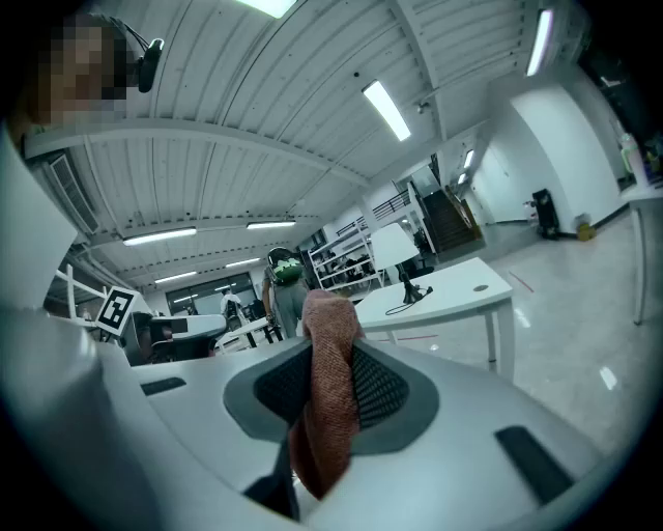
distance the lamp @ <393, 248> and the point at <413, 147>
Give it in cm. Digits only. 355
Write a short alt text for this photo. A fisheye view of a gripper holding a reddish-brown cloth above a white table in a large room.
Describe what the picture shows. A wide-angle camera looks past a gripper with a reddish-brown cloth toward a white desk with a lamp, a staircase and a person in the background of a bright workspace.
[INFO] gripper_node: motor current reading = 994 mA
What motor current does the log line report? 994 mA
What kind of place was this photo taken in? It was taken in a large indoor workspace with white tables, a shiny floor and a white ribbed ceiling.
